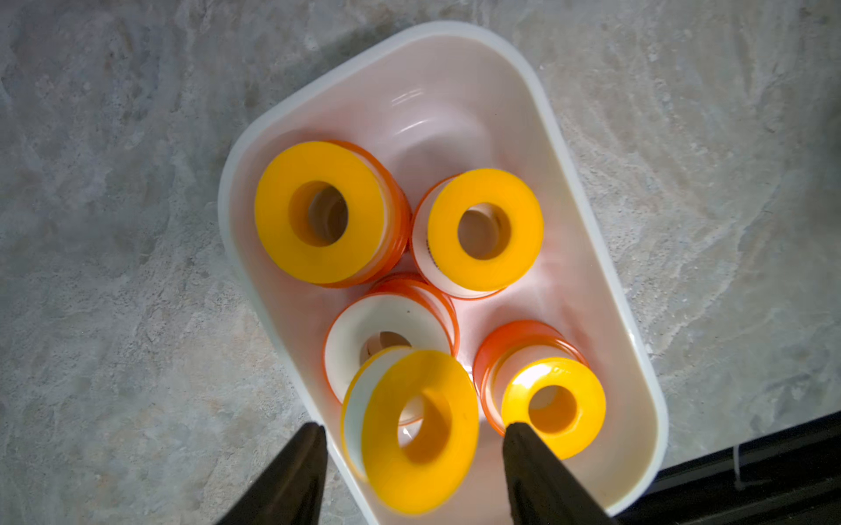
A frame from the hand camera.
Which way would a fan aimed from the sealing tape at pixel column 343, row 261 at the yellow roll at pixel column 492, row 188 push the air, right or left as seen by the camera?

right

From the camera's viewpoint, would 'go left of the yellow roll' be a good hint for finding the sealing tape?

yes

